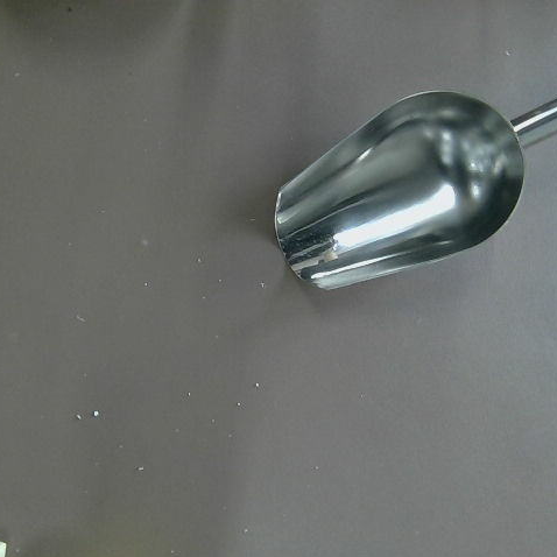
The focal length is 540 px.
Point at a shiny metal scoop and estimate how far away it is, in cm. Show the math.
Location: (404, 187)
Edge pixels: (434, 91), (489, 236)
Size in pixels = √((489 - 434)² + (236 - 91)²) = 155 px
True size ≈ 9.0 cm
Distance from the camera = focal length × true size / size in pixels = 540 × 9.0 / 155 = 31.4 cm
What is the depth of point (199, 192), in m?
0.353
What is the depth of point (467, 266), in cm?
34.1
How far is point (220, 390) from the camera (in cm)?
33.6
